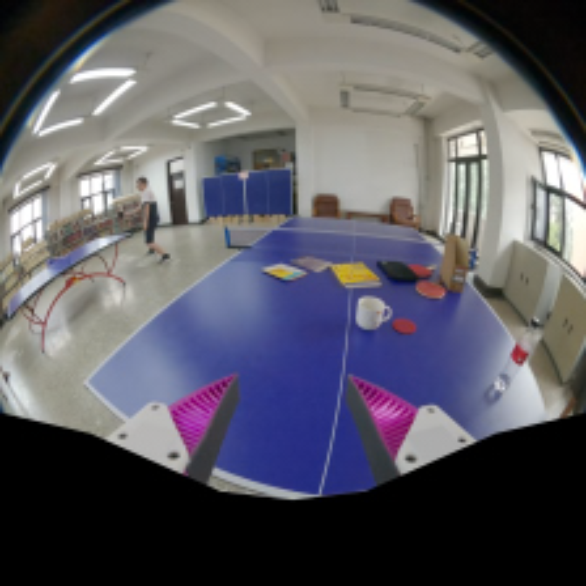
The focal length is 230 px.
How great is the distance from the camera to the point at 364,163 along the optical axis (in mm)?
5541

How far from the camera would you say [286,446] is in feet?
1.272

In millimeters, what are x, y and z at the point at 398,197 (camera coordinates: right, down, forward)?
(3068, -2756, 5735)

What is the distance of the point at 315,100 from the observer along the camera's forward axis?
4324 millimetres

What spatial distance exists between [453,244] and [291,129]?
8375 millimetres

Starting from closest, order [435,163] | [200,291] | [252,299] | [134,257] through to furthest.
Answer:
[252,299]
[200,291]
[134,257]
[435,163]

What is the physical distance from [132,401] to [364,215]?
6727 millimetres

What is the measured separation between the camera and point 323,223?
7.991ft

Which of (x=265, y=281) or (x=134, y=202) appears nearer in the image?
(x=265, y=281)

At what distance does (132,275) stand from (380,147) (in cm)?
687.0

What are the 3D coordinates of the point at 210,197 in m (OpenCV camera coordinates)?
(-2.736, -3.138, 6.768)

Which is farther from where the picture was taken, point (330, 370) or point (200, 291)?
point (200, 291)

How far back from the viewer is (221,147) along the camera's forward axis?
7.616 meters

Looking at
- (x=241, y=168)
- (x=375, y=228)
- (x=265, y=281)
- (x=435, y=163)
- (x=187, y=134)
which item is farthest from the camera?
(x=241, y=168)

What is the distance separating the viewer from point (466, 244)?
914 millimetres

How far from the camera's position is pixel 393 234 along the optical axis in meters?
2.039

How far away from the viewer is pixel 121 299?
2.641m

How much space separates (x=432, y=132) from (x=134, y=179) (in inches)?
439.40

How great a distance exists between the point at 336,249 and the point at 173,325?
114.3cm

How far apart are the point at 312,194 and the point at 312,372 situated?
6173 mm

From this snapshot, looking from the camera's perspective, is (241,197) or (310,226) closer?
(310,226)

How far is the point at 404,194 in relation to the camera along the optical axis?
5.671m

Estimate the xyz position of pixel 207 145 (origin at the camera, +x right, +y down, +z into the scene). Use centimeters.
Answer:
(-317.3, -547.1, 675.7)
